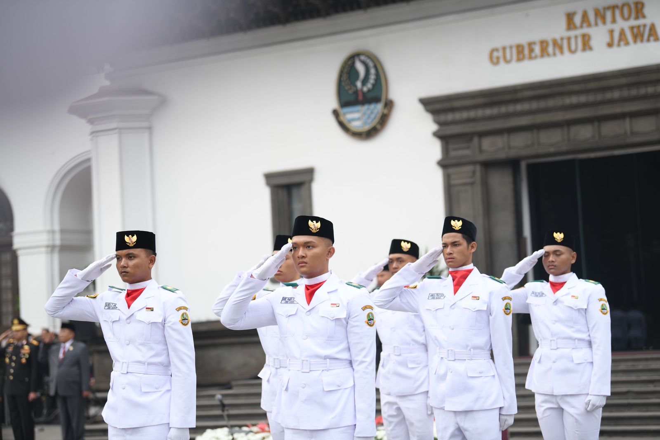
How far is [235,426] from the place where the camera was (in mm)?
22891

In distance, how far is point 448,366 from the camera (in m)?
11.2

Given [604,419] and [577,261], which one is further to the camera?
[577,261]

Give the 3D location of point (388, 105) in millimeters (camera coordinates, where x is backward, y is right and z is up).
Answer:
(-25969, 895, 1748)

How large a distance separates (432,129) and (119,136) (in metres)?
6.39

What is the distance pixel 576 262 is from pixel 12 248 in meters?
14.5

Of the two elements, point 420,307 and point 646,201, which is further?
point 646,201

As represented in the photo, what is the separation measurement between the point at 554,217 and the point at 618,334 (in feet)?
6.68

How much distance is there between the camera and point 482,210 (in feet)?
80.9

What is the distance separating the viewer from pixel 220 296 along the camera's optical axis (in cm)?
1116

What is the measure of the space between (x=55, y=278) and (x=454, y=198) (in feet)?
37.8

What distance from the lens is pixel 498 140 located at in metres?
24.4

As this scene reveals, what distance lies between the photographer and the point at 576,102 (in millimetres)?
23141

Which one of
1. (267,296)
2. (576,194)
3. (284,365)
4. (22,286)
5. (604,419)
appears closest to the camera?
(267,296)

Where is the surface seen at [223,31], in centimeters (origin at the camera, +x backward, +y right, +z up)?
(-2869, -179, 317)

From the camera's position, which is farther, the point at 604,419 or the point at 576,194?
the point at 576,194

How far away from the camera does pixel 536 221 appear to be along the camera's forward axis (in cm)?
2589

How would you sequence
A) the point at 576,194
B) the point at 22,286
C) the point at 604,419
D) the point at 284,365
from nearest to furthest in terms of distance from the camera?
the point at 284,365 → the point at 604,419 → the point at 576,194 → the point at 22,286

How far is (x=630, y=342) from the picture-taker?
2572cm

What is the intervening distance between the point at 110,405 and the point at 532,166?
16244 millimetres

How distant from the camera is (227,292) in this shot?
36.5ft

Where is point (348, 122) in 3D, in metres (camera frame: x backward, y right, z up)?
(-26.80, 0.29, 1.53)

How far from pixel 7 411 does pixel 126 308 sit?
23.1 metres
